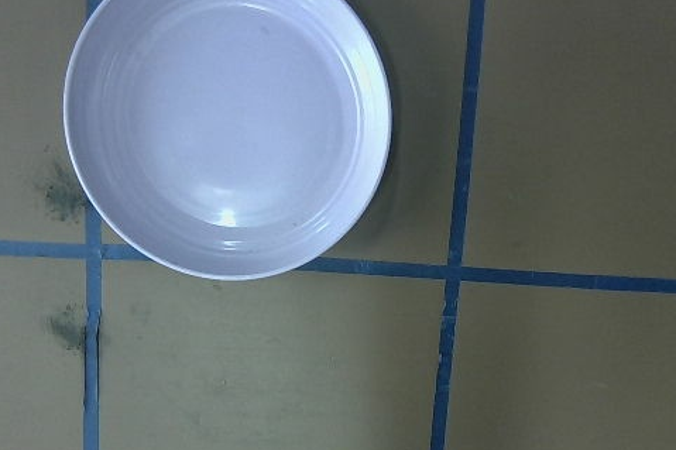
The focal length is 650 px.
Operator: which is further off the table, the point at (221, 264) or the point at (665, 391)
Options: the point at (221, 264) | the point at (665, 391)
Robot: the point at (221, 264)
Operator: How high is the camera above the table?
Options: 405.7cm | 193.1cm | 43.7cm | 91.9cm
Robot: 43.7cm
